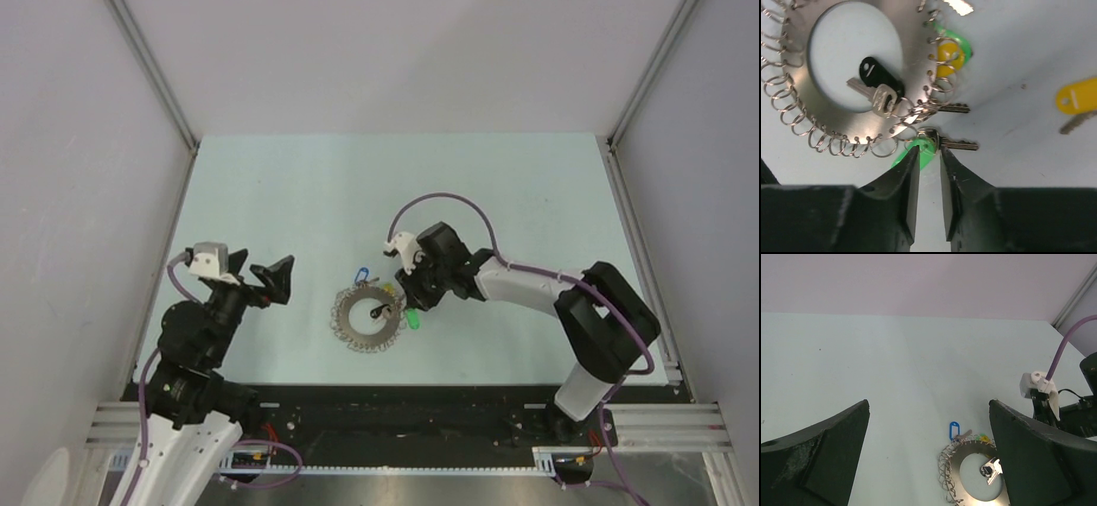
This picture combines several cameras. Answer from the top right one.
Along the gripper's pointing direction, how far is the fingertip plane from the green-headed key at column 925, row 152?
1.3 cm.
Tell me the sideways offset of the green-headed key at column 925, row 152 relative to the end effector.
Left by 0.4 cm.
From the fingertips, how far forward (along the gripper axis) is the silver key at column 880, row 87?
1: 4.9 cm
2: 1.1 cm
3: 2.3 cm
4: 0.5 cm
1: 4.9 cm
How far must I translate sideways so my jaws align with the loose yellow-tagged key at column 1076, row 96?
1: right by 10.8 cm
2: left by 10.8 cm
1: right by 10.8 cm
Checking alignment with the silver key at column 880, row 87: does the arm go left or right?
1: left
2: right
1: left
